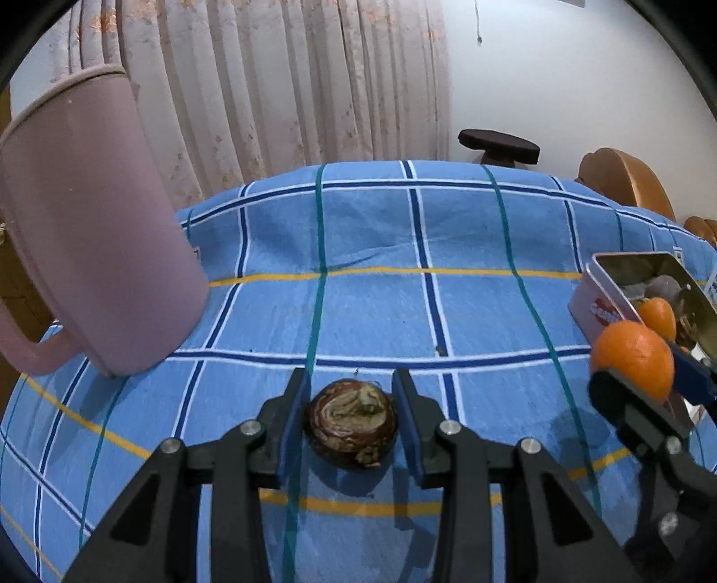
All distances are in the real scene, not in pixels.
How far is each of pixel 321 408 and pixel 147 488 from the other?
0.069 m

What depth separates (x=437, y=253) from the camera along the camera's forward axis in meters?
0.206

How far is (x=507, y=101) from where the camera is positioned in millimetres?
1467

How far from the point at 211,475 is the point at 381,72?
1.644 m

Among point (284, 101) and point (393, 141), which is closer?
point (284, 101)

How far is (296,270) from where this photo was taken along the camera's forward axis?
0.716 ft

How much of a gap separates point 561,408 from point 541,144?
2.461 meters

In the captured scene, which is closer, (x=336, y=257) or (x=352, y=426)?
(x=352, y=426)

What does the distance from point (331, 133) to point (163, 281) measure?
1135 mm

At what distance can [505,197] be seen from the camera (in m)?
0.197

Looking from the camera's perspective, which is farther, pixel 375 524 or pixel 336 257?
pixel 336 257

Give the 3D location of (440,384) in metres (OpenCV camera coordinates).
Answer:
(0.049, 0.043, 0.141)

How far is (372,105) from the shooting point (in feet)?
3.612

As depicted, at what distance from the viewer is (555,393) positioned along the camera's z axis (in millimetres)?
123

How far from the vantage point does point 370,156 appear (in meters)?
1.230

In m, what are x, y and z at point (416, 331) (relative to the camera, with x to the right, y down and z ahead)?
(0.041, 0.015, 0.168)

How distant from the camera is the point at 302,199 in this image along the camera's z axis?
219 mm

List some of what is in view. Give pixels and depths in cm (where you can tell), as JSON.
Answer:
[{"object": "tall pink jug", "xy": [85, 224]}, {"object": "blue checked tablecloth", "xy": [381, 296], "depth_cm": 19.0}]
